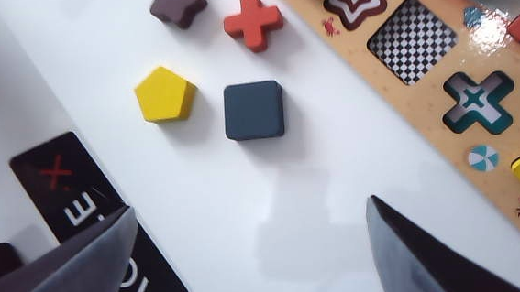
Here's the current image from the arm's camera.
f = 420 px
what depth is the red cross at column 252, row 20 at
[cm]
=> 25.9cm
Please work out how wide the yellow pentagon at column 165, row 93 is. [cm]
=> 3.8cm
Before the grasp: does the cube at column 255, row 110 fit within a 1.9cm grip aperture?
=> no
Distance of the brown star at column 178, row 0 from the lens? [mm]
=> 273mm
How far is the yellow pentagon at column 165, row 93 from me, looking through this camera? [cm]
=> 26.7cm
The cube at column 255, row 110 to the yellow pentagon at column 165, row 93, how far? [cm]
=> 6.2cm
